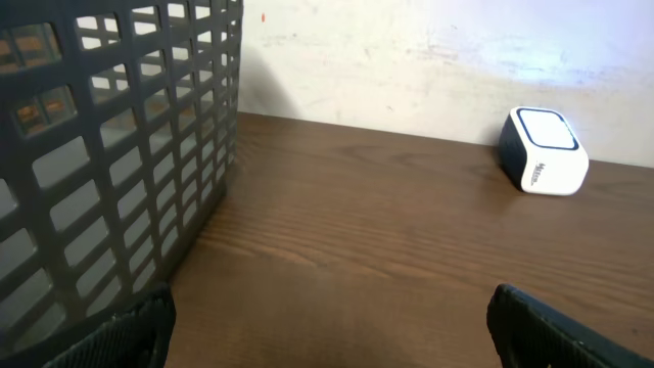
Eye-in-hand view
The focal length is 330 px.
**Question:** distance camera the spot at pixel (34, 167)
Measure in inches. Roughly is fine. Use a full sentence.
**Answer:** The camera sees the spot at pixel (34, 167) at a depth of 5 in.

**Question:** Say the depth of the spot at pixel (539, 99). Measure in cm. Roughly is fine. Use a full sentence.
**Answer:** The spot at pixel (539, 99) appears at a camera distance of 54 cm.

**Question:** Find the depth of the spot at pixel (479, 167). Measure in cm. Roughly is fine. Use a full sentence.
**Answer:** The z-distance from the camera to the spot at pixel (479, 167) is 52 cm.

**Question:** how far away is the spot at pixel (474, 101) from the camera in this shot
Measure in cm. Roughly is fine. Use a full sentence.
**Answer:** In this image, the depth of the spot at pixel (474, 101) is roughly 55 cm.

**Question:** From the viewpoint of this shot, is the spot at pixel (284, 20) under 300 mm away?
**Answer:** no

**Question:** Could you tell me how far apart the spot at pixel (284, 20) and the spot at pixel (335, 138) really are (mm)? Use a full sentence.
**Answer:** Between the spot at pixel (284, 20) and the spot at pixel (335, 138), the distance is 203 mm.

